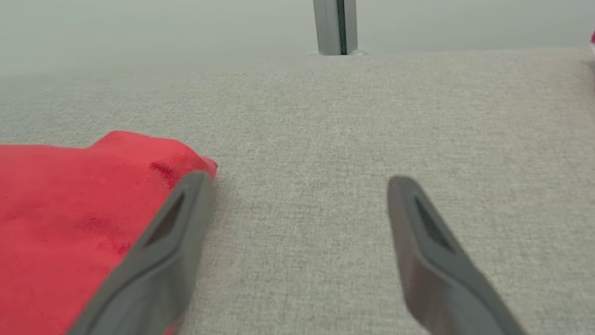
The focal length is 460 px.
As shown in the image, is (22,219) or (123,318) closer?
(123,318)

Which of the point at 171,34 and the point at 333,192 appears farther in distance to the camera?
the point at 171,34

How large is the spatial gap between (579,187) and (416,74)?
17.2 centimetres

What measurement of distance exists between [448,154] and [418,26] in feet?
1.614

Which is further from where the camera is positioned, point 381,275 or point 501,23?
point 501,23

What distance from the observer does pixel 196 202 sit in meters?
0.096

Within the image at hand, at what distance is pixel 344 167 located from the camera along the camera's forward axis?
269mm

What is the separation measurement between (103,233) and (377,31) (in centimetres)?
61.3

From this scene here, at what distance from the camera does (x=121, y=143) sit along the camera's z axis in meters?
0.226

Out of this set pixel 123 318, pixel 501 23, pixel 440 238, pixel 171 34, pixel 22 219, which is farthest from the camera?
pixel 171 34

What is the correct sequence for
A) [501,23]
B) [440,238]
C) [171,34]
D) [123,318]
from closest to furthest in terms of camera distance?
[123,318] < [440,238] < [501,23] < [171,34]

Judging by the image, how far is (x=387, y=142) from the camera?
0.285 metres

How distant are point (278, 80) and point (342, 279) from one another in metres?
0.230

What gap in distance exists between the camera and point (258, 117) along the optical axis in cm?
33.5

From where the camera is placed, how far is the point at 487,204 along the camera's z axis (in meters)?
0.231

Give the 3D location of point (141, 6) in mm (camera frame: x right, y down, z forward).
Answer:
(-261, -270, 756)

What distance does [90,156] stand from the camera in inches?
8.78

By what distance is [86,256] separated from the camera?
192mm

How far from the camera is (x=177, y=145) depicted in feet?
0.731

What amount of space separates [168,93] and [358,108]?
0.177 m

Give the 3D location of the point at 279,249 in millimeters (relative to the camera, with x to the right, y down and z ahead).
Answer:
(-9, 40, 224)

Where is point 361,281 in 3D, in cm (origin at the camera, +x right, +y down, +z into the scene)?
(2.9, 5.1, 20.3)

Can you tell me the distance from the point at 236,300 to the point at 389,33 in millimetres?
606
